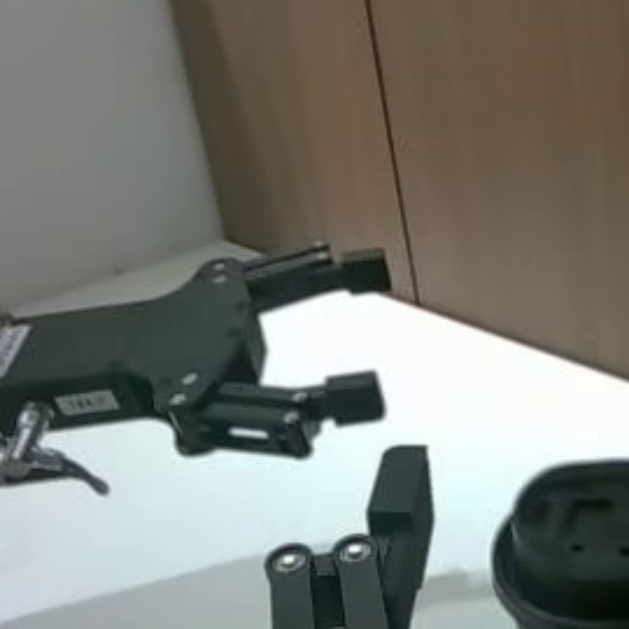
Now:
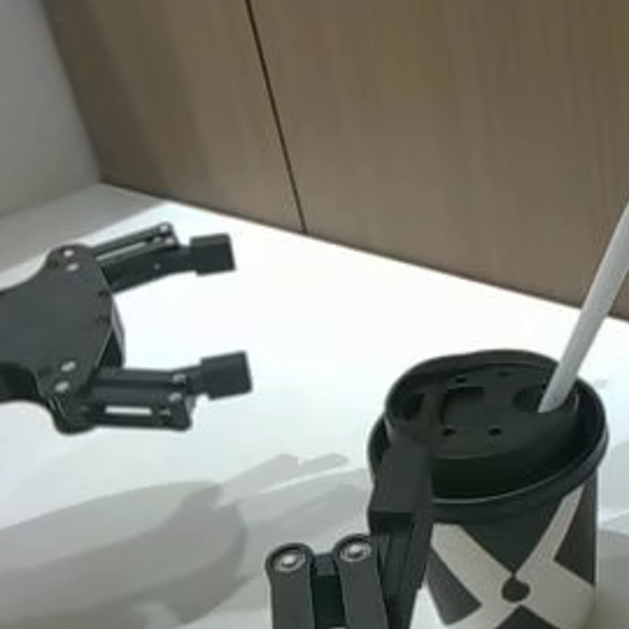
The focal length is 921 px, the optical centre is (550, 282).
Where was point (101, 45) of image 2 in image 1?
[237, 112]
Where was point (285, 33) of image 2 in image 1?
[417, 114]
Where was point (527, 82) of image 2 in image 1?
out of view
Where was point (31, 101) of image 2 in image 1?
[168, 160]
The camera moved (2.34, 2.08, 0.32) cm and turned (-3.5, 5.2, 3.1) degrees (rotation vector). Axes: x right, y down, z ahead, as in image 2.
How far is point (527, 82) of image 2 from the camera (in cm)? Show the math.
Same point in image 1: out of view, so can't triangulate
Depth by eye ≈ 53.4 cm
